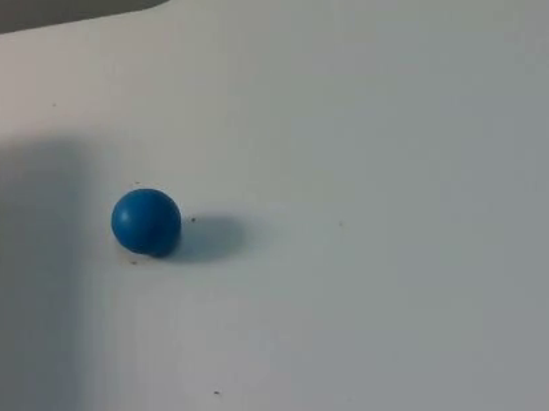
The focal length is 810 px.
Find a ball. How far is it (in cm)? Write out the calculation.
Pixel: (146, 221)
Endpoints: (110, 223), (181, 223)
Apparent size = 181 - 110 = 71 px
True size ≈ 4.3 cm
Depth = focal length · true size / apparent size = 810 · 4.3 / 71 = 49.1 cm
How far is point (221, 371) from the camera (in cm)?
45.8
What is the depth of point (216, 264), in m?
0.512
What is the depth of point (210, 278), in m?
0.505
